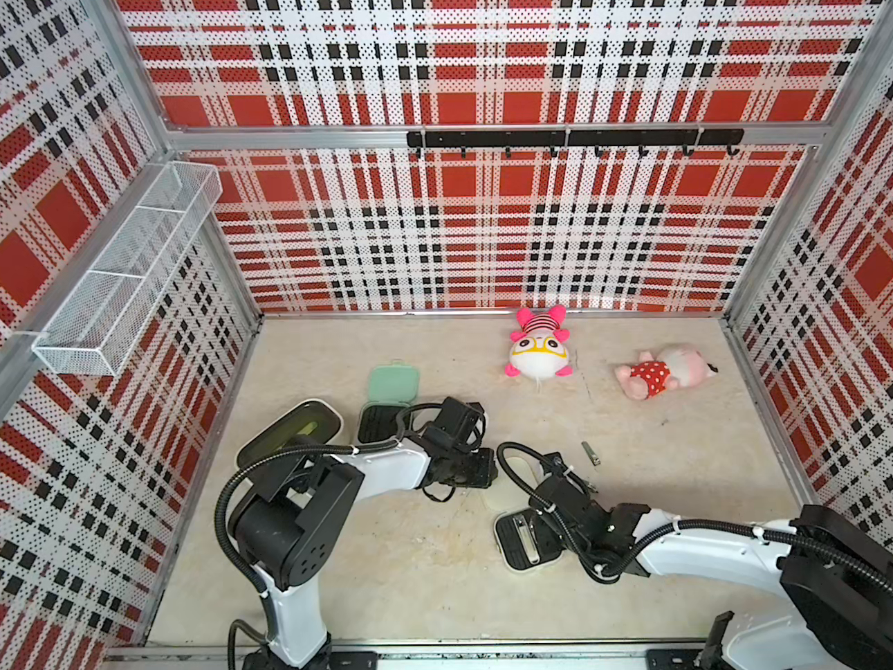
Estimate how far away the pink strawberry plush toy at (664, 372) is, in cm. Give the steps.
True size ≈ 20.3 cm
Opposite edges: (617, 382), (712, 362)
Size in the image = √((712 − 617)² + (382 − 362)²) = 97 px
Focal length ≈ 510 px
Depth = focal length × true size ÷ size in the image = 510 × 20.3 ÷ 97 = 106.7 cm
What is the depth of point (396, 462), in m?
0.63
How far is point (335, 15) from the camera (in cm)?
77.9
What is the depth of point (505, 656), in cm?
78.5
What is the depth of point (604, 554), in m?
0.63
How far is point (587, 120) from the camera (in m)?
0.91
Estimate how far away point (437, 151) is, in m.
0.96
